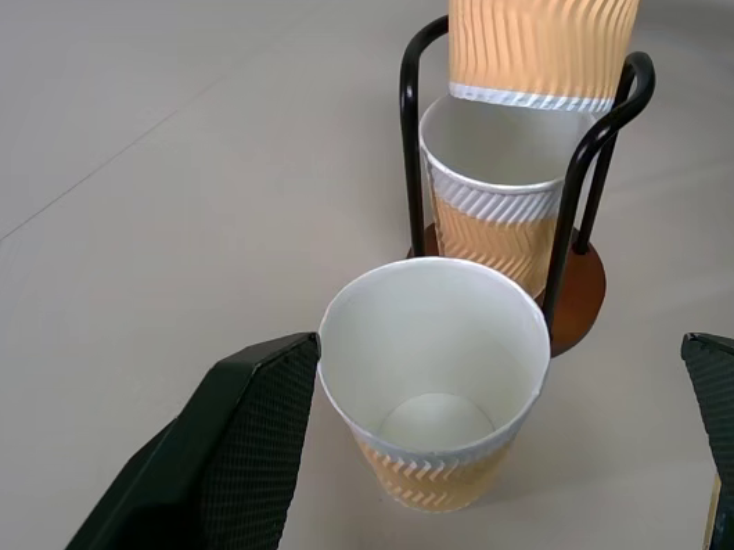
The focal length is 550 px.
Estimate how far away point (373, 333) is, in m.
0.200
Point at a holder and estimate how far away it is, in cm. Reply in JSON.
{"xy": [574, 294], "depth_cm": 28.1}
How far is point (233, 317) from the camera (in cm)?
28.5
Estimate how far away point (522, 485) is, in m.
0.233
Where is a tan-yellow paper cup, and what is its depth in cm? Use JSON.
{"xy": [536, 40], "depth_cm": 16.4}
